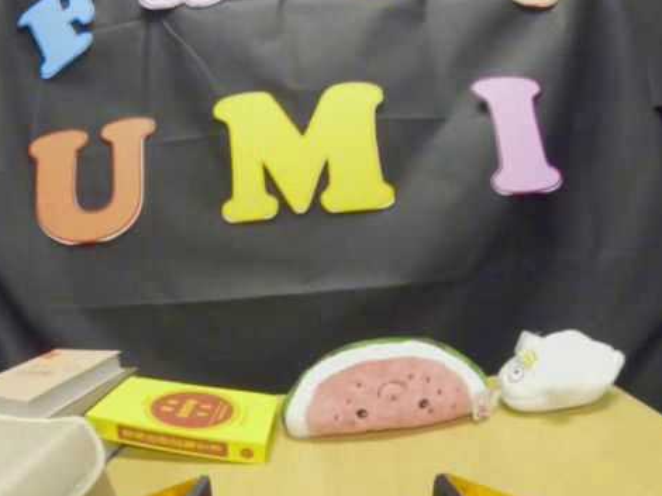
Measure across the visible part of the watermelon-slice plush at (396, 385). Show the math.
Real size: about 28.6 cm
Opposite edges: (289, 396), (487, 376)
Size in the image = sqrt((487 - 289)^2 + (396 - 376)^2) = 199 px
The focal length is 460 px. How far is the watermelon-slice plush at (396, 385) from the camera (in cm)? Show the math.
Depth = focal length * real size / size in the image = 460 * 28.6 / 199 = 66.1 cm
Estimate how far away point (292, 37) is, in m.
0.89
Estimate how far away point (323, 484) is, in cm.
48.6
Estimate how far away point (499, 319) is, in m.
0.93
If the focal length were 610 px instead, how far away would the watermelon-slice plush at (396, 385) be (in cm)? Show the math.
Depth = focal length * real size / size in the image = 610 * 28.6 / 199 = 87.7 cm
